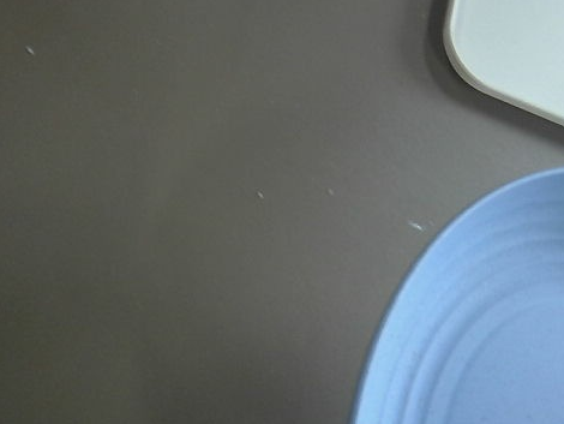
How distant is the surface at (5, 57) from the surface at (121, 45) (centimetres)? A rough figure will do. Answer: 5 cm
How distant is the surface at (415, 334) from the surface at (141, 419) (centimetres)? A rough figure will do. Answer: 13 cm
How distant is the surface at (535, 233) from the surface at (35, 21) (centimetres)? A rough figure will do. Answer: 24 cm
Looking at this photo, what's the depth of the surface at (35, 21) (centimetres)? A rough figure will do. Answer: 27 cm
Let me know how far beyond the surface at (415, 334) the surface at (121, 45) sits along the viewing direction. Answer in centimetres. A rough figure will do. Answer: 10 cm
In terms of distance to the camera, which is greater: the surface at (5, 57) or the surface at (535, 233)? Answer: the surface at (5, 57)
